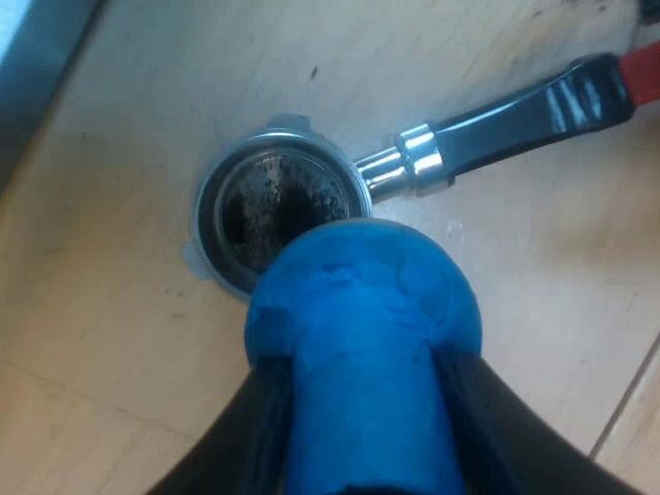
| estimated depth of the metal holder at (278, 211) | 222 mm. |
| the blue tamper at (361, 309) range from camera | 111 mm. |
| spatial distance the wooden table at (124, 340) to the blue tamper at (361, 309) | 156 mm. |
| closer to camera (pixel (453, 459) vs the wooden table at (124, 340)) | Pixel (453, 459). |
| pixel (257, 105) camera depth | 240 mm. |
| pixel (185, 232) distance from viewpoint | 240 mm. |
| pixel (417, 212) range from camera | 249 mm. |
| pixel (405, 370) observed depth | 99 mm. |
